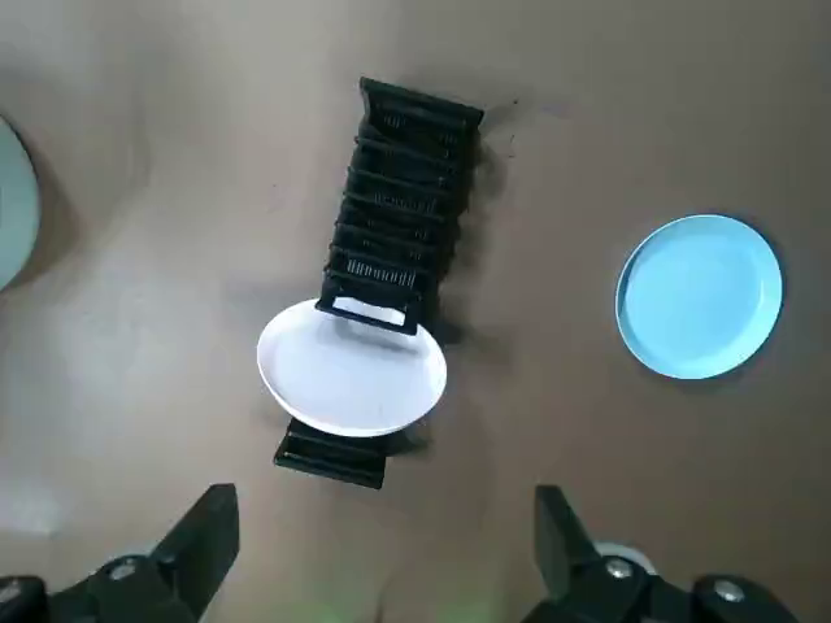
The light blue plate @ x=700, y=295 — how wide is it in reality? 7.4 in
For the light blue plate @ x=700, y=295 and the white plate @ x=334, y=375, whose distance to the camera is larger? the light blue plate
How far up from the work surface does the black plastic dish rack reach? 2.4 in
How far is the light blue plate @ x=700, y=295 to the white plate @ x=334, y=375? 16.5 in
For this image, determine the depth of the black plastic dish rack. 20.3 in
